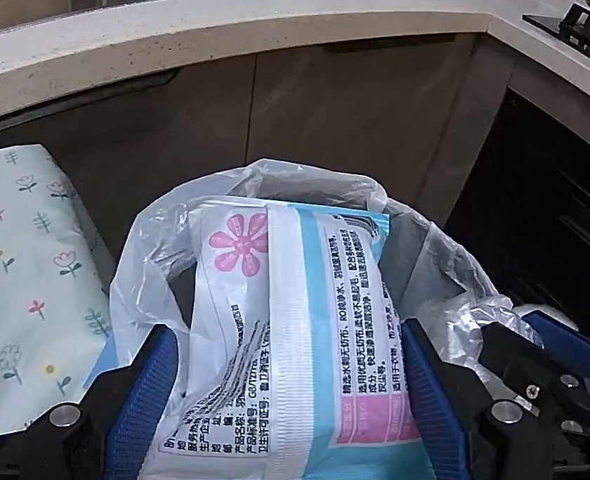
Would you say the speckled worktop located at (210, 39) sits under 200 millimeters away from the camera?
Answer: no
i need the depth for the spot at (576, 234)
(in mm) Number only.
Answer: 725
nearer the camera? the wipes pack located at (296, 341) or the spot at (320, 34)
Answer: wipes pack located at (296, 341)
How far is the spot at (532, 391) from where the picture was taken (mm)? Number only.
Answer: 122
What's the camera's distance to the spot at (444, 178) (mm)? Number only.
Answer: 944
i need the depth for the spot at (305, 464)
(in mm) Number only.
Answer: 96
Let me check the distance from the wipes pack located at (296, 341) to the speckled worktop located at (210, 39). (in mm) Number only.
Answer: 376
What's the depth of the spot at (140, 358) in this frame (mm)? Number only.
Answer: 96
